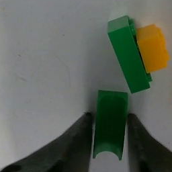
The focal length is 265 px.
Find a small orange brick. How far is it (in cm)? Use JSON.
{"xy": [153, 47], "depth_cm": 11.3}
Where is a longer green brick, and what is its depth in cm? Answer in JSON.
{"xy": [127, 54], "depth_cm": 11.3}
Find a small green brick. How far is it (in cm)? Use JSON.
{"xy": [111, 136], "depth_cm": 14.3}
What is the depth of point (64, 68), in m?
0.13
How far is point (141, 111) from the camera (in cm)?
14.6
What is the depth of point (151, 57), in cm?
11.5
